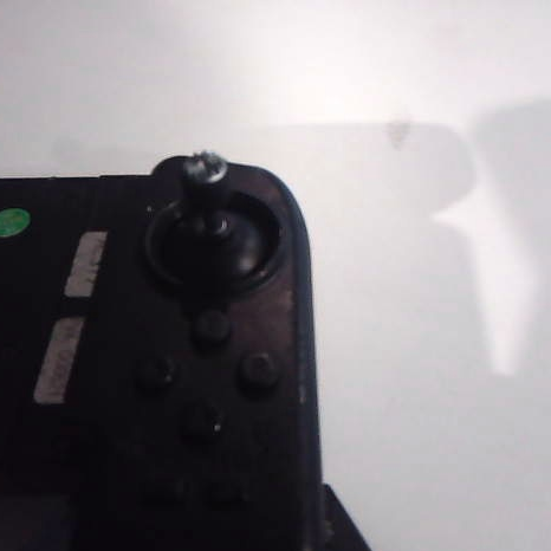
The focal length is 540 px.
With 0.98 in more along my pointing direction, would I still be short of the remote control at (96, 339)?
No

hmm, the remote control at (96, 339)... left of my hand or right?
Left

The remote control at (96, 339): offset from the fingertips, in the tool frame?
0.8 in left, then 0.9 in up, then 0.6 in forward

